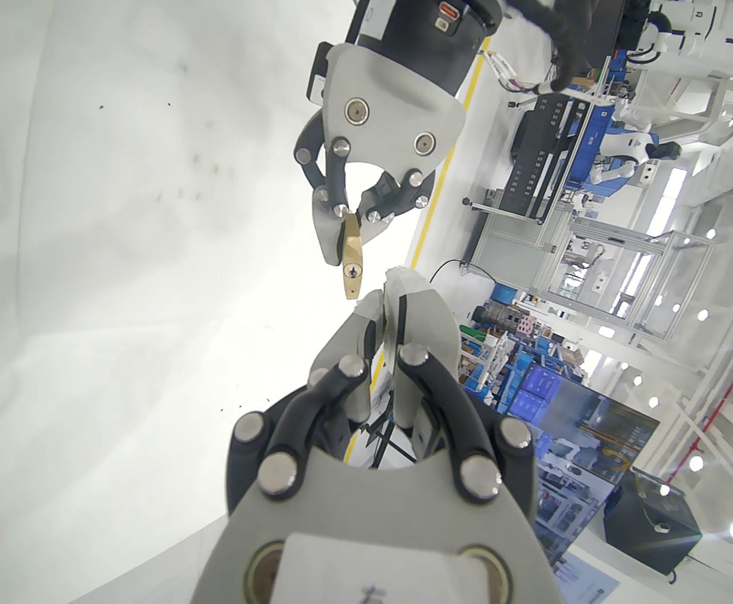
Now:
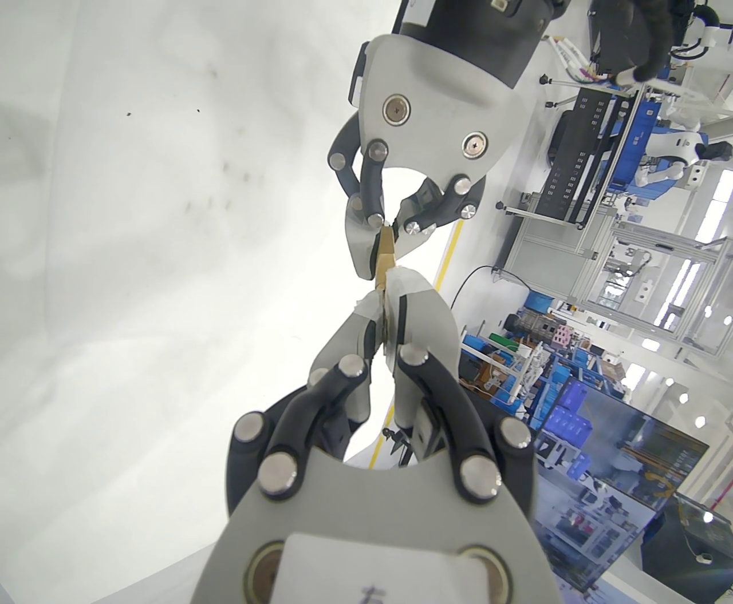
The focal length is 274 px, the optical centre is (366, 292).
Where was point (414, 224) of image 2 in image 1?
[375, 213]
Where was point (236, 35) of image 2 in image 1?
[205, 33]
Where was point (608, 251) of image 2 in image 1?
[565, 245]
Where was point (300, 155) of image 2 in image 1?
[268, 149]
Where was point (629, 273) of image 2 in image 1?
[584, 265]
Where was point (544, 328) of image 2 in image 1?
[509, 318]
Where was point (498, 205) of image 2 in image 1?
[464, 201]
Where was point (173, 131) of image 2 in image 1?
[143, 124]
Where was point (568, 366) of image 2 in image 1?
[531, 353]
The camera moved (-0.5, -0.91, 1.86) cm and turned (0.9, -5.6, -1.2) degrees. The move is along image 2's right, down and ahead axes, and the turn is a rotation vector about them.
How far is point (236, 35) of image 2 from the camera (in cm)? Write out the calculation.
Match in image 1: (205, 33)
Lens distortion: too large to triangulate
Depth ~ 17.5 cm
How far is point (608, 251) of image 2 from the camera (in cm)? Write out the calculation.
Match in image 1: (565, 245)
Lens distortion: too large to triangulate
Depth ~ 232.3 cm
